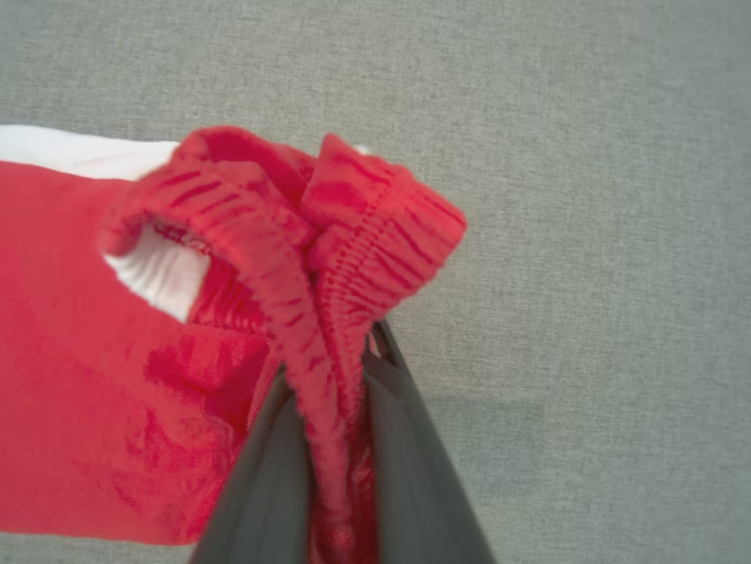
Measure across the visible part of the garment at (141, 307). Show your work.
Physical size ≈ 17.3 cm
Opposite edges: (120, 537), (157, 143)
Size in pixels = √((157 - 120)² + (537 - 143)²) = 396 px
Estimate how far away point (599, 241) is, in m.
0.182
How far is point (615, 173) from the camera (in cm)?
18.4
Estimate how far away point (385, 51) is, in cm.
18.3
